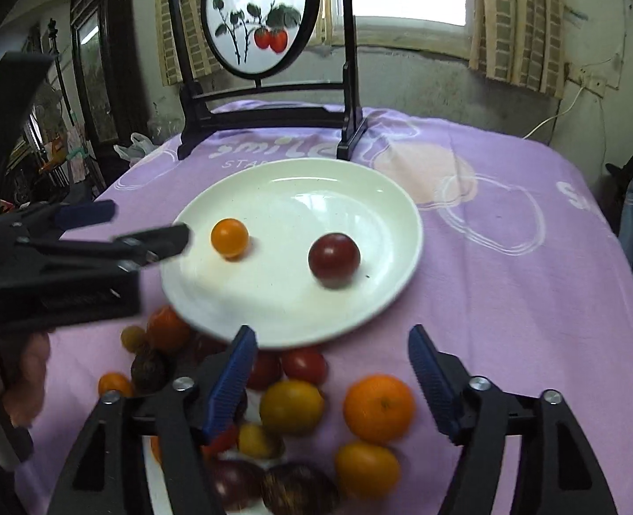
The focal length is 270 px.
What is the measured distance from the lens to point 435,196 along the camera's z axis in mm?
299

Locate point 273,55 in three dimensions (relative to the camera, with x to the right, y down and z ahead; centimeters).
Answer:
(-7.4, -32.0, 34.4)

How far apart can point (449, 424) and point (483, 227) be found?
0.839ft

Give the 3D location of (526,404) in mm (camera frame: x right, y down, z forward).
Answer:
(69, 49, 60)

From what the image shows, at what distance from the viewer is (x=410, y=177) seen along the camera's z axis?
331 millimetres

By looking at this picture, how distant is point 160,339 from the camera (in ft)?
0.61

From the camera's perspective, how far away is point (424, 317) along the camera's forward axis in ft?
0.68

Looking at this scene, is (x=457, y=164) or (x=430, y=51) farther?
(x=430, y=51)

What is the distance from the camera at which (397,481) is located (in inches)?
4.30

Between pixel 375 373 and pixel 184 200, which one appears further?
pixel 184 200

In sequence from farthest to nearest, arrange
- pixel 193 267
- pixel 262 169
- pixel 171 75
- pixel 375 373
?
pixel 171 75
pixel 262 169
pixel 193 267
pixel 375 373

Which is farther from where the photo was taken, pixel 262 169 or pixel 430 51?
pixel 430 51

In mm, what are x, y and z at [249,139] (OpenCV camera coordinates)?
(-129, -223, 473)

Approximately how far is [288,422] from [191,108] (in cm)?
58.2

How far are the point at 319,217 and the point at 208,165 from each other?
0.25 meters

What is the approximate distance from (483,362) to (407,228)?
0.14 metres

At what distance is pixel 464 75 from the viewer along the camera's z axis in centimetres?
69.8

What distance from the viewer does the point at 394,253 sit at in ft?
0.79

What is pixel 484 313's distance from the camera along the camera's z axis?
0.20 metres

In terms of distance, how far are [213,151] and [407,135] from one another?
1.173 feet

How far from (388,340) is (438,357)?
4.56 inches

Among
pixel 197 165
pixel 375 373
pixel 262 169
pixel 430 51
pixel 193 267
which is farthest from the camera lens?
pixel 430 51

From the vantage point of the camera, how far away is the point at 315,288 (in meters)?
0.23
